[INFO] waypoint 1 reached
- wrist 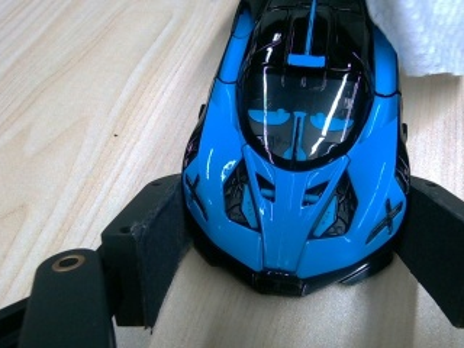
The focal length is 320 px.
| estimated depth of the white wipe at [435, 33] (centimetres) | 9.8 |
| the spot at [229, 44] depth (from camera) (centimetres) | 10.7 |
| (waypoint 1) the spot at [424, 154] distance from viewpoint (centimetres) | 11.3 |
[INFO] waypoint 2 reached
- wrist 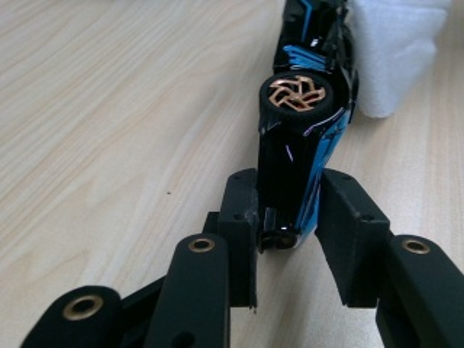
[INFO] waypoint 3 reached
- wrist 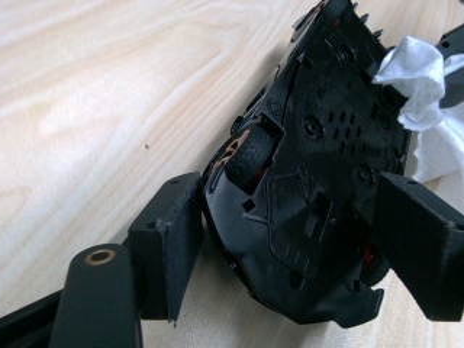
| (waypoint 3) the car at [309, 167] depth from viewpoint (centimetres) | 8.7 |
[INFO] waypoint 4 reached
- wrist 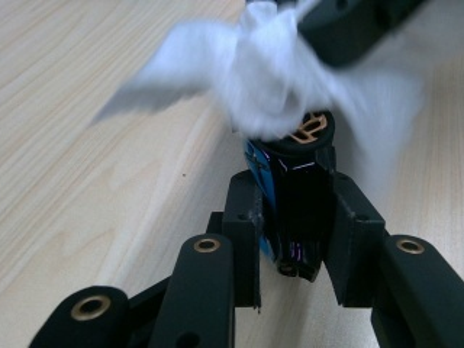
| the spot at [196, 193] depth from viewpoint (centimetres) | 15.6 |
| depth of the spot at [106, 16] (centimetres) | 26.3 |
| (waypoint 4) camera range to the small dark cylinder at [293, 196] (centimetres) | 7.6 |
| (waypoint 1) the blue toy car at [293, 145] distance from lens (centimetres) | 8.6 |
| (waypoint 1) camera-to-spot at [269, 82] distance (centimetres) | 9.2 |
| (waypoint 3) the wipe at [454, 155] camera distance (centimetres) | 13.1 |
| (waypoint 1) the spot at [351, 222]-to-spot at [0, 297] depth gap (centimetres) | 3.3 |
